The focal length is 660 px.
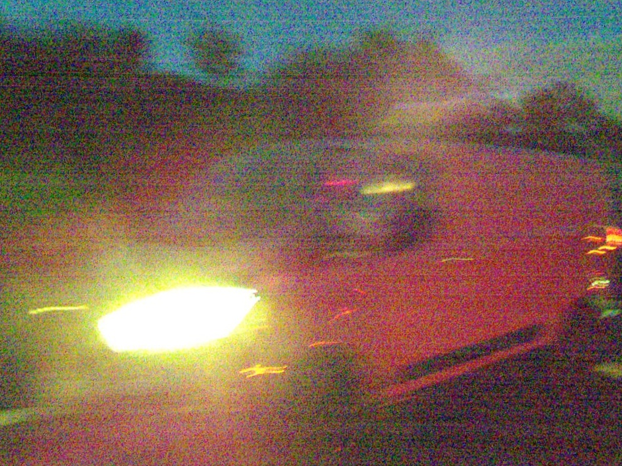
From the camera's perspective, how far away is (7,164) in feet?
49.9

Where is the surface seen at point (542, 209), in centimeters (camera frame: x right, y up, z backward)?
(177, 18, -506)

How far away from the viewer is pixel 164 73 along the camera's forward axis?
32330 mm

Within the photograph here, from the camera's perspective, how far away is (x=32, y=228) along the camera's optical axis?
13.4m

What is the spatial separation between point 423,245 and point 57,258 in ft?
29.3

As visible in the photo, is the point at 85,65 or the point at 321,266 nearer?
the point at 321,266

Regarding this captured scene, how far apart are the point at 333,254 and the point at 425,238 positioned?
21.5 inches

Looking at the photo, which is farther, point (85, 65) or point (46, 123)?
point (85, 65)

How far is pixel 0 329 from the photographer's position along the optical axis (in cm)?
824

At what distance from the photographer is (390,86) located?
3111 centimetres

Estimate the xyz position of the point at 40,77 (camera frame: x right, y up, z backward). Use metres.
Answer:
(-6.81, 3.79, -16.28)

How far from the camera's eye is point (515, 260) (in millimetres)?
4682

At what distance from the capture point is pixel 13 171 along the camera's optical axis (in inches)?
587

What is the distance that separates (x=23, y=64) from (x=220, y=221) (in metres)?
13.3

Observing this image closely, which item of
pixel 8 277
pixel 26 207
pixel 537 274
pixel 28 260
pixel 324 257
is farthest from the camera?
pixel 26 207

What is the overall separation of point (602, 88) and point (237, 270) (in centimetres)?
5955

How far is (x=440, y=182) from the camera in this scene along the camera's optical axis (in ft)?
15.7

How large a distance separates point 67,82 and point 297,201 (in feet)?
48.7

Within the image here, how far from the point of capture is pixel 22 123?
53.0ft

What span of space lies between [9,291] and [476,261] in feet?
28.2

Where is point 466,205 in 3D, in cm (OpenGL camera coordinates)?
(109, 19, -465)

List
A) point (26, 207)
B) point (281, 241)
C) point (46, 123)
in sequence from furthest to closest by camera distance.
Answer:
point (46, 123)
point (26, 207)
point (281, 241)

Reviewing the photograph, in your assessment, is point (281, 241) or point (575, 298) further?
point (575, 298)
